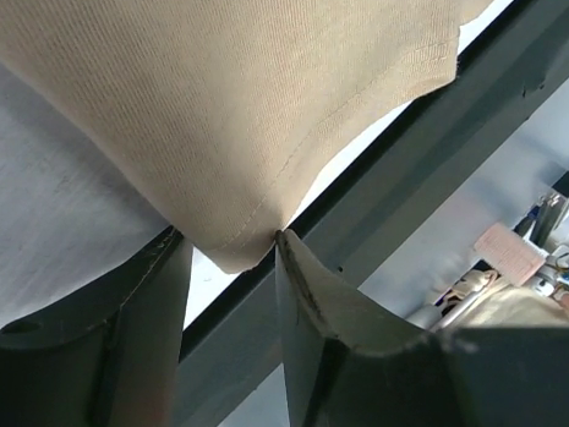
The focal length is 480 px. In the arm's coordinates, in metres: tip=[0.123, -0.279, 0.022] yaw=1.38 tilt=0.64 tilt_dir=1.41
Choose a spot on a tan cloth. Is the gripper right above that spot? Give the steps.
Tan cloth: at (220, 31)
Where the gripper would land: (230, 237)
Error right in the image ~ 0.003 m
Error up in the image ~ 0.068 m
Image right, in the arm's axes = (cos(yaw), sin(yaw)) = (cos(1.38), sin(1.38)) = (0.190, 0.982)
Image up, in the arm's axes = (-sin(yaw), cos(yaw)) = (-0.982, 0.190)
Move = error right * image right + error up * image up = 0.003 * (0.190, 0.982) + 0.068 * (-0.982, 0.190) = (-0.066, 0.016) m
New position = tip + move = (0.123, -0.279) + (-0.066, 0.016) = (0.057, -0.263) m
Length of the move = sqrt((-0.066)**2 + 0.016**2) = 0.068 m
Lined up (within 0.02 m)? 0.068 >= 0.02, so no
